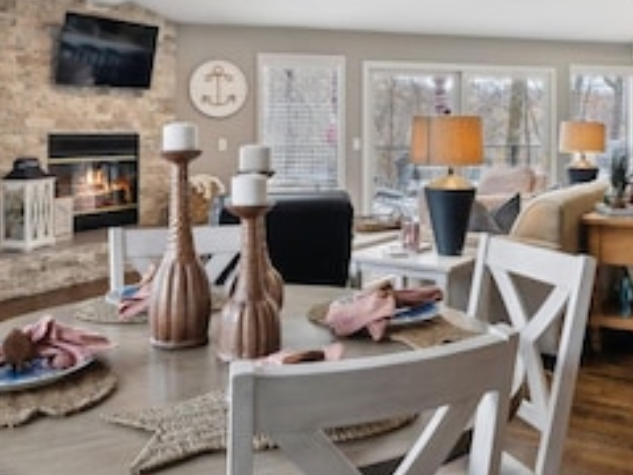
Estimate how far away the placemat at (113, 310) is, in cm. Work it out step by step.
Endpoints: (70, 312), (147, 311)
True size ≈ 19.2 cm
Apparent size = √((147 - 70)² + (312 - 311)²) = 77 px
Focal length ≈ 770 px
Distance from the camera = focal length × true size / apparent size = 770 × 19.2 / 77 = 192.0 cm
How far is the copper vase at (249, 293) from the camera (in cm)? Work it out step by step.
Endpoints: (250, 206), (250, 360)
True size ≈ 30.0 cm
Apparent size = 360 - 206 = 154 px
Distance from the camera = focal length × true size / apparent size = 770 × 30.0 / 154 = 150.0 cm
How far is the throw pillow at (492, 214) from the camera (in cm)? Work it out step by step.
Endpoints: (472, 212), (519, 212)
True size ≈ 30.4 cm
Apparent size = 519 - 472 = 47 px
Distance from the camera = focal length × true size / apparent size = 770 × 30.4 / 47 = 498.0 cm
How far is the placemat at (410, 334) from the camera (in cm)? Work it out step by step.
Endpoints: (311, 324), (484, 329)
True size ≈ 38.8 cm
Apparent size = √((484 - 311)² + (329 - 324)²) = 173 px
Distance from the camera = focal length × true size / apparent size = 770 × 38.8 / 173 = 172.7 cm
